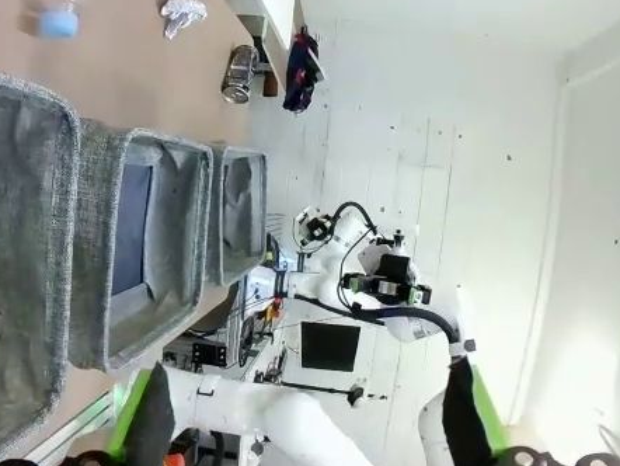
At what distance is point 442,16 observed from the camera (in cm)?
335.3

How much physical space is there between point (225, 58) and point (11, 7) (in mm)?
605

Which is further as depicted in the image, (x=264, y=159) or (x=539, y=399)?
(x=539, y=399)

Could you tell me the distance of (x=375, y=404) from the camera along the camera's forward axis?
3791 mm

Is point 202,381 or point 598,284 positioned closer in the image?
point 202,381

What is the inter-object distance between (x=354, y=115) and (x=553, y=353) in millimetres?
2352

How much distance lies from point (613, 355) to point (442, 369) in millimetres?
1455

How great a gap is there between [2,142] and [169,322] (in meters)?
0.331

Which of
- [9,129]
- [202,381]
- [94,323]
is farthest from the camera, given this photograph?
[202,381]

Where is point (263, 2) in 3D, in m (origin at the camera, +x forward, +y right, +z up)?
(1.188, -0.112, 0.581)

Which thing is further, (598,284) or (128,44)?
(598,284)

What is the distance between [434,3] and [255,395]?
302.1 cm

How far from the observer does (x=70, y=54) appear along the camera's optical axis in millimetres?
419

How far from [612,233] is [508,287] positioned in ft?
3.800

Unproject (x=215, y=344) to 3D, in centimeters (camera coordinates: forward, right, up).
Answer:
(210.0, -40.0, -47.4)

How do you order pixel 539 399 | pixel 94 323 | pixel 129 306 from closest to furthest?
pixel 94 323 → pixel 129 306 → pixel 539 399

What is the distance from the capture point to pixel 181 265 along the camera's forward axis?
67.0cm

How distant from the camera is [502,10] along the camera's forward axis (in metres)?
3.003

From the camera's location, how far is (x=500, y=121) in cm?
374.4

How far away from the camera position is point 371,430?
3805mm

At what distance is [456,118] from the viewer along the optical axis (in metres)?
3.780

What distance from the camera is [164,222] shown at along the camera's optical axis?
0.660 metres

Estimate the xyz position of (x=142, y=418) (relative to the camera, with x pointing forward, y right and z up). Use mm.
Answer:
(118, -42, -47)
